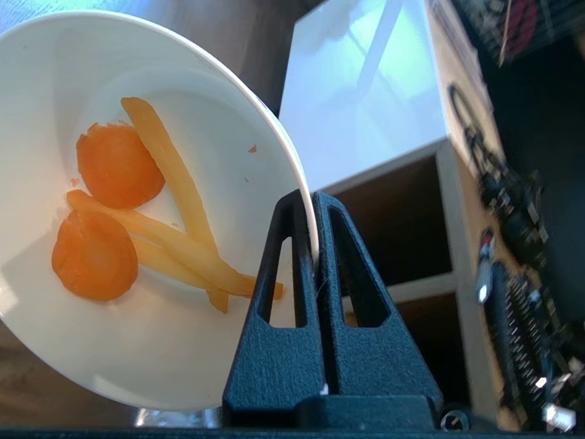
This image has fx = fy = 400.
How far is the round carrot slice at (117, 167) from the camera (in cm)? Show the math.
True size: about 3.3 cm
Edge pixels: (92, 125), (139, 205)
Apparent size = sqrt((139 - 92)^2 + (205 - 125)^2) = 93 px
Distance from the camera = focal length * true size / apparent size = 400 * 3.3 / 93 = 14.2 cm
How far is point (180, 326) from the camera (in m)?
0.156
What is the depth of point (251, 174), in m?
0.137
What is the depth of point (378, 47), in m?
0.720
